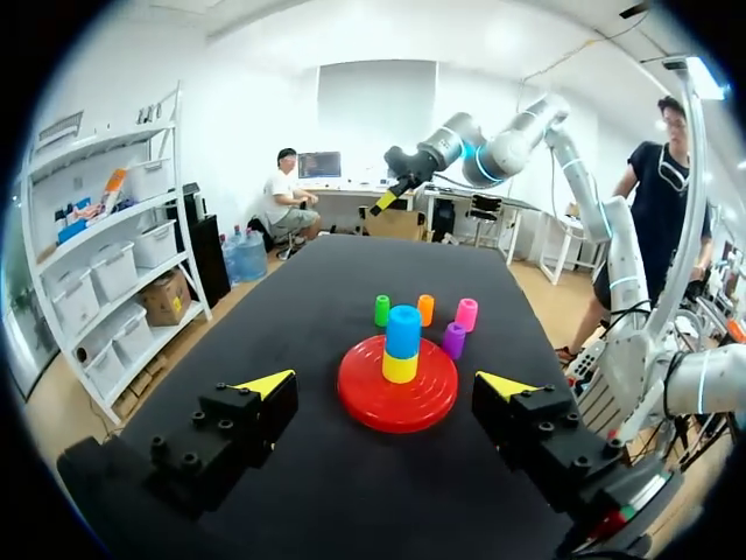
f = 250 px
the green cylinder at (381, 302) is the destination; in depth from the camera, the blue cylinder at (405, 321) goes farther
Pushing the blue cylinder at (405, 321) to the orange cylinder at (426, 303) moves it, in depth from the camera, farther
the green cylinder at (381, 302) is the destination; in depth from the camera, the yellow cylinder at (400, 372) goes farther
